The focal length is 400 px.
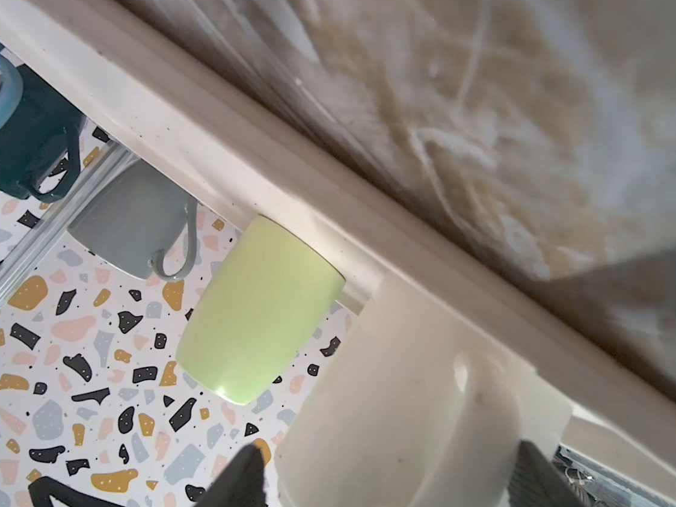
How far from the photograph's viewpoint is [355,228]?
3.47 inches

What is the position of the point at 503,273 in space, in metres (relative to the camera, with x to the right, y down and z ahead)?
(0.040, 0.004, 0.094)

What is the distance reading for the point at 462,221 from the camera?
0.084 meters

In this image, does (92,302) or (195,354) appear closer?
(195,354)

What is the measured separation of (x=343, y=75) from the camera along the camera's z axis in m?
0.067

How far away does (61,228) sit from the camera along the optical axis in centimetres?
83.3

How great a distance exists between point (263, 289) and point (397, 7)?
234 mm

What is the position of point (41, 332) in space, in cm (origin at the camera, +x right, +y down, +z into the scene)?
(-53.3, 13.1, 82.1)

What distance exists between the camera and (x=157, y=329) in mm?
820

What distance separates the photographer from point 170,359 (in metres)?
0.812

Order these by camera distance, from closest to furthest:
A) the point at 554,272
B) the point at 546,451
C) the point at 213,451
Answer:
the point at 554,272, the point at 546,451, the point at 213,451

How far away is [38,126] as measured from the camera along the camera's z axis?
1.398ft

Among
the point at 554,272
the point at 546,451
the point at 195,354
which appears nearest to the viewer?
the point at 554,272

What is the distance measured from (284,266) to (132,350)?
662 mm

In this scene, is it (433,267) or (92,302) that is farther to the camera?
(92,302)

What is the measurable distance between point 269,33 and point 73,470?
92.9 centimetres

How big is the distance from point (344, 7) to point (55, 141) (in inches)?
19.08

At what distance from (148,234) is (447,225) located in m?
0.373

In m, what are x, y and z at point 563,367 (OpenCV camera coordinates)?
(0.049, 0.023, 0.083)

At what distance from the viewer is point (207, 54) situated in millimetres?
100

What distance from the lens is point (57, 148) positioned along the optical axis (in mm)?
444

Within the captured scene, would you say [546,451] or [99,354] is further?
[99,354]
